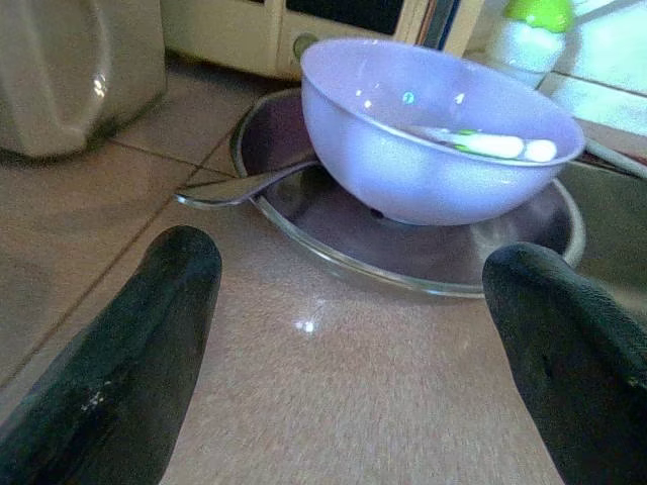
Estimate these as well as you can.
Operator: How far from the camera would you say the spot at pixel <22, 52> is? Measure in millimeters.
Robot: 159 millimeters
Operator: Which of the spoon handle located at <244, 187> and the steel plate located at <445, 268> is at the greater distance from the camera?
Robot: The steel plate
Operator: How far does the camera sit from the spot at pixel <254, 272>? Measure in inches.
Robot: 7.1 inches
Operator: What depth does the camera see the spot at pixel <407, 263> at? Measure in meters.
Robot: 0.198 meters
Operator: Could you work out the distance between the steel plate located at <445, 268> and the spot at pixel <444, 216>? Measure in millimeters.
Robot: 36 millimeters
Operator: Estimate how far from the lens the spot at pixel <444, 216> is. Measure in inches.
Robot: 6.9 inches
